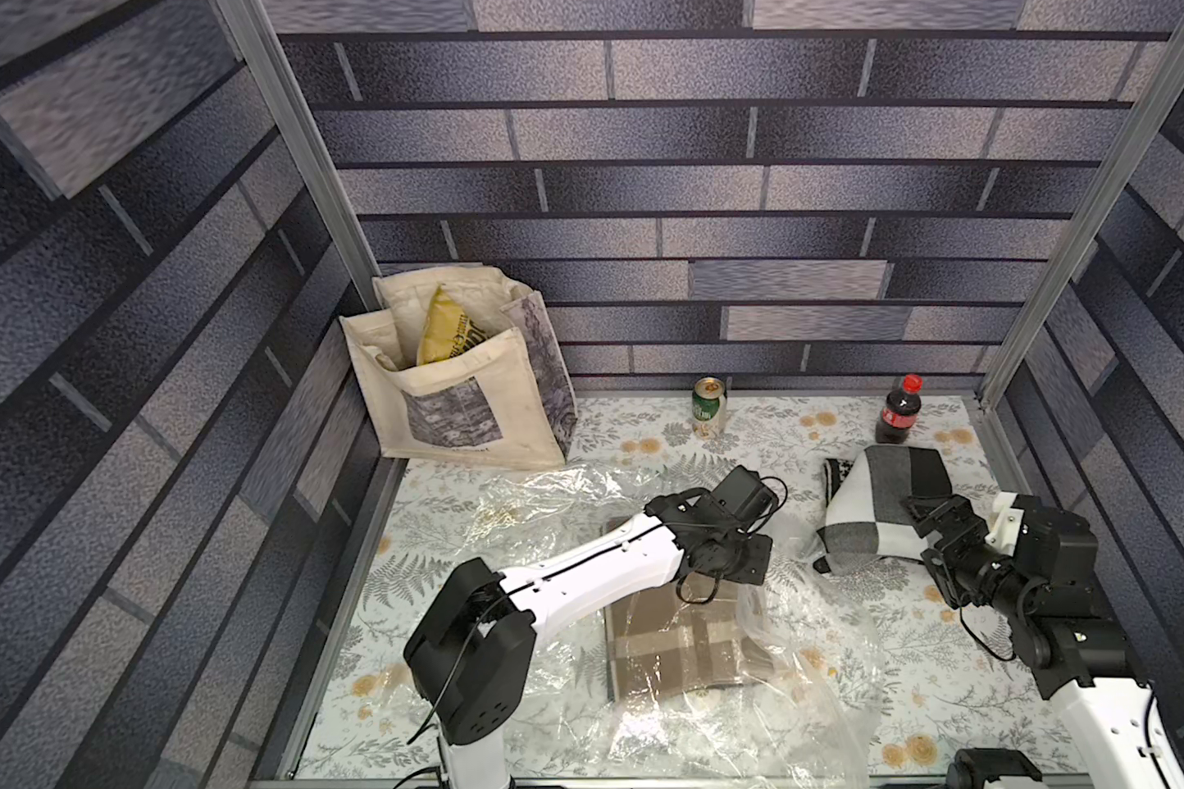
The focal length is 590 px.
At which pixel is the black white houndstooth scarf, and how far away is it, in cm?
(834, 468), 105.3 cm
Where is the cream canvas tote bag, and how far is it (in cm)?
(468, 369), 90.1 cm
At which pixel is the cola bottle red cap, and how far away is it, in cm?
(903, 403), 106.8 cm
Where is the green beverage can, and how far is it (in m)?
(709, 401), 1.076 m
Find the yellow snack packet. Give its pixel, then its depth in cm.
(447, 332), 99.7 cm
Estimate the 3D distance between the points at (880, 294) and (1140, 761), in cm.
83.6
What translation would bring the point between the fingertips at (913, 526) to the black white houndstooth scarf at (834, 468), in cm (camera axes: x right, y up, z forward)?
-2.9, 6.5, 27.8
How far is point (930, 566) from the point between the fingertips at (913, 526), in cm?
5.6
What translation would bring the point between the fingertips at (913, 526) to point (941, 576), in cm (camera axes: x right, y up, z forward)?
0.4, -4.9, -7.6
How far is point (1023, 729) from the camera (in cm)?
82.5
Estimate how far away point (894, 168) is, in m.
0.93
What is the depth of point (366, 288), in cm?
102.4
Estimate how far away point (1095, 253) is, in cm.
96.7
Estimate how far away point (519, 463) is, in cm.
111.0
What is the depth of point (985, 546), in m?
0.67
